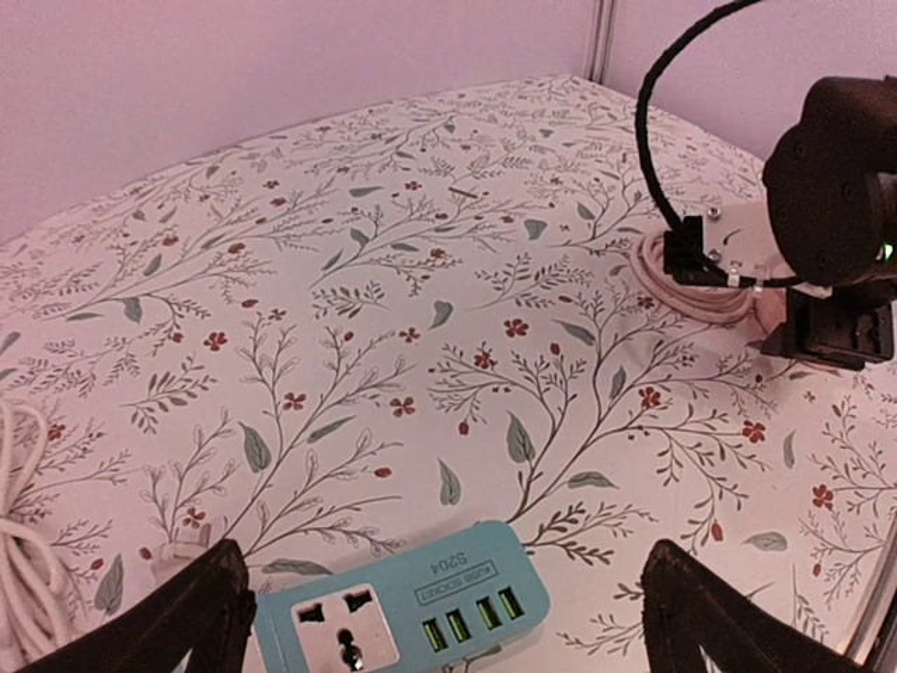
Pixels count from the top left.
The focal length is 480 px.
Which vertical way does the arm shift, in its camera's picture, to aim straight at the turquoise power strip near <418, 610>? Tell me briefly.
Down, in the camera frame.
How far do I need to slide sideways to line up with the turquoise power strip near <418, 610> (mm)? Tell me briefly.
Approximately 10 mm left.
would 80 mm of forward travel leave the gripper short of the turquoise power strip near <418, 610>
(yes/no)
no
